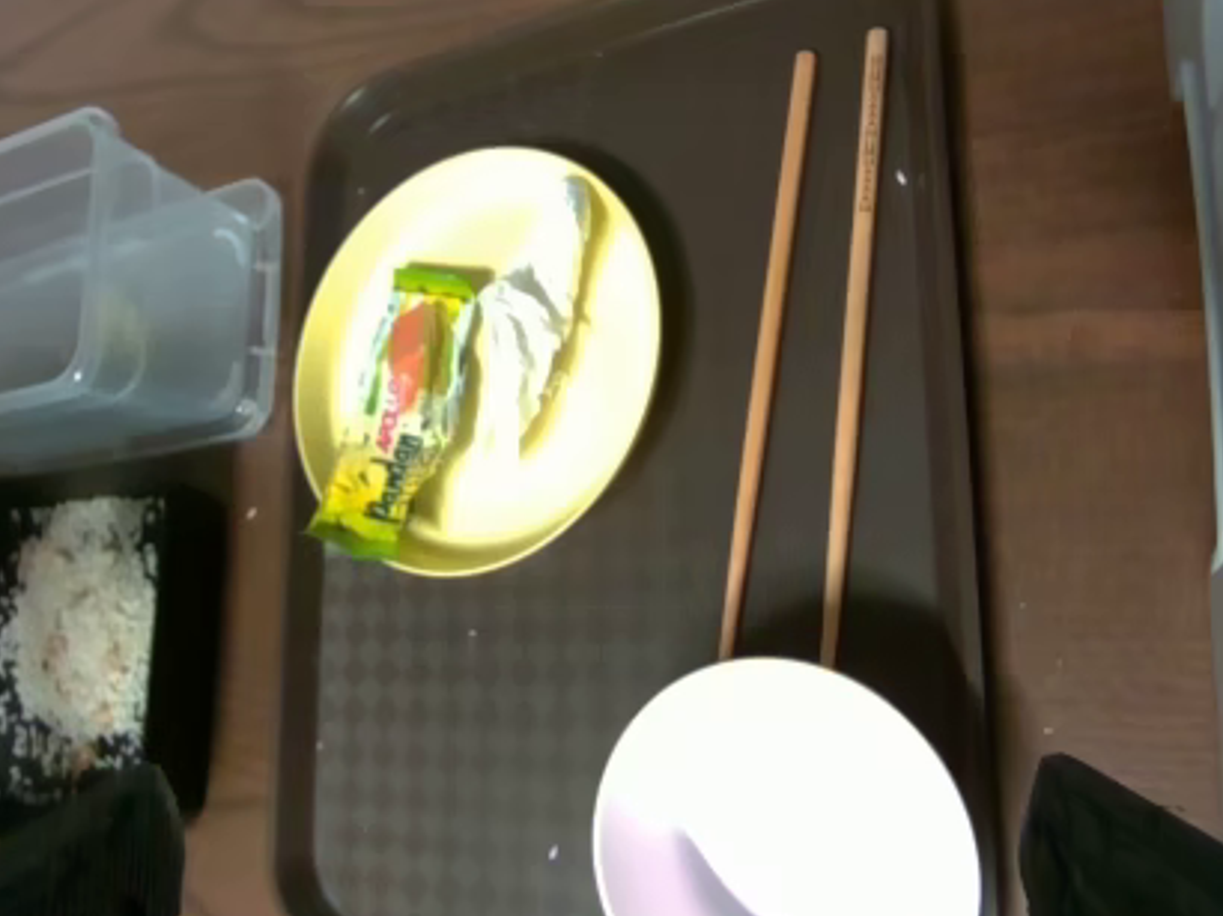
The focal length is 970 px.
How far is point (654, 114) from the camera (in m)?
0.402
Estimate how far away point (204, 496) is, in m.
0.480
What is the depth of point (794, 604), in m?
0.345
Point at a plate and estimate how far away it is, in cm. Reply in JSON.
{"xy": [786, 866], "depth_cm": 33.0}
